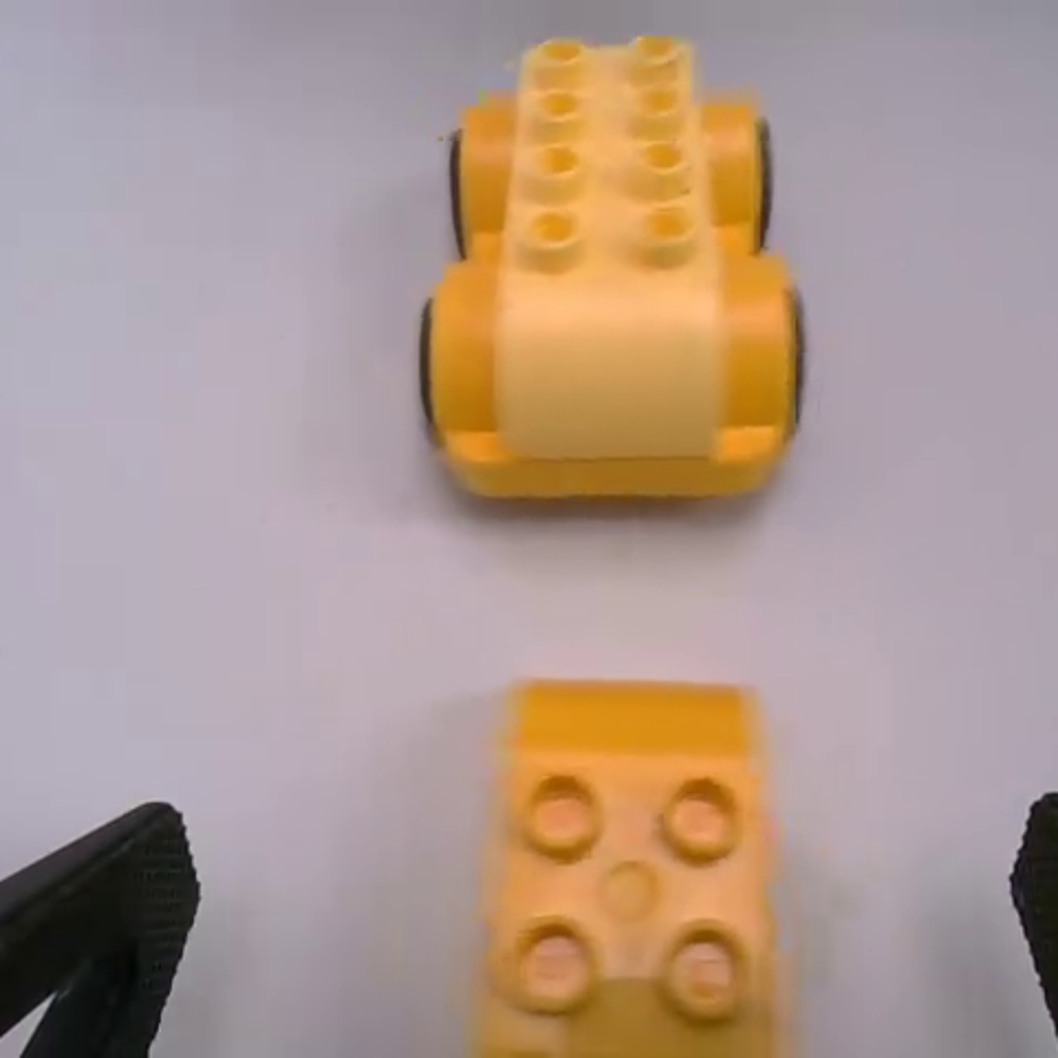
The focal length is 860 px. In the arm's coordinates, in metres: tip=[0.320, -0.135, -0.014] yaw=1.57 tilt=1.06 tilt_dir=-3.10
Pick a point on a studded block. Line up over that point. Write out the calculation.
Studded block: pixel (629, 884)
Going straight down, the gripper lands at: (607, 851)
Error right in the image ~ 0.002 m
Error up in the image ~ -0.004 m
Image right, in the arm's axes = (cos(yaw), sin(yaw)) = (cos(1.57), sin(1.57)) = (0.001, 1.000)
Image up, in the arm's axes = (-sin(yaw), cos(yaw)) = (-1.000, 0.001)
Move = error right * image right + error up * image up = 0.002 * (0.001, 1.000) + (-0.004) * (-1.000, 0.001) = (0.004, 0.002) m
New position = tip + move = (0.320, -0.135) + (0.004, 0.002) = (0.324, -0.133) m
Distance to move = sqrt(0.004**2 + 0.002**2) = 0.004 m
Lined up before moving (within 0.02 m)? 0.004 < 0.02, so yes
